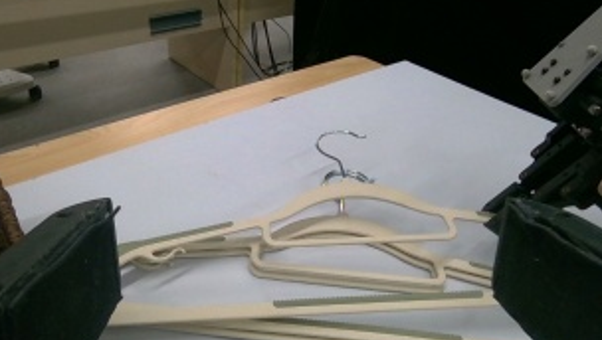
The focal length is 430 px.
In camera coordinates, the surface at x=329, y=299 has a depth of 0.325 metres.
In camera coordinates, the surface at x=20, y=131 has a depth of 1.515 metres.
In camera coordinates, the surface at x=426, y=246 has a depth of 0.386 metres.
